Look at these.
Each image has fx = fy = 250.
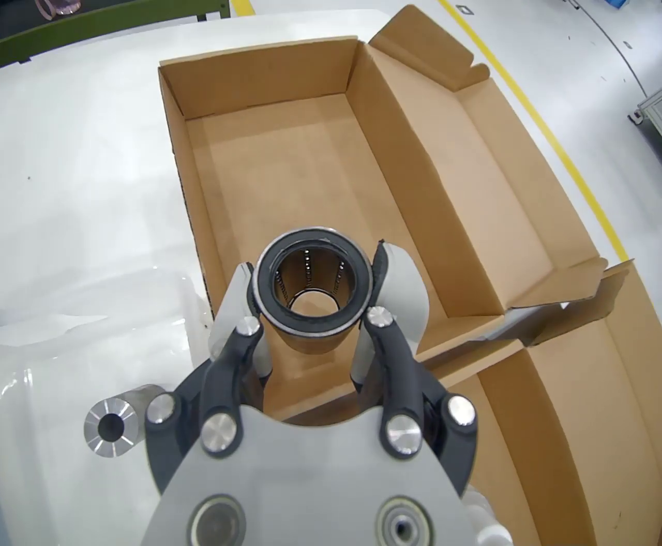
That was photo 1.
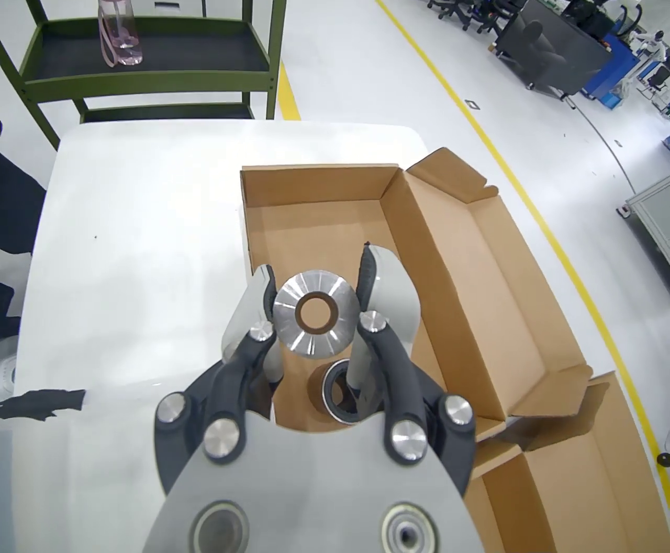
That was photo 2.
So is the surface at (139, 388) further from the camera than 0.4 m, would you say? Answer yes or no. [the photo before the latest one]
no

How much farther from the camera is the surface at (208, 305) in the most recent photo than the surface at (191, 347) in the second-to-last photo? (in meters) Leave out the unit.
0.061

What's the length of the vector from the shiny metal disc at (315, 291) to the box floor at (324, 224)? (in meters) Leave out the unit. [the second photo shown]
0.246

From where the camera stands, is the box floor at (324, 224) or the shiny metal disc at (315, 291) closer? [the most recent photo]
shiny metal disc

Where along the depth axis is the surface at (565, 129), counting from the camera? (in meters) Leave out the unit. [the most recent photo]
2.131

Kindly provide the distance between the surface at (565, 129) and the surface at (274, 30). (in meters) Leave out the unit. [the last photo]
2.873

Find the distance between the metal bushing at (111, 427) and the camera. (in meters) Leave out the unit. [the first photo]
0.155

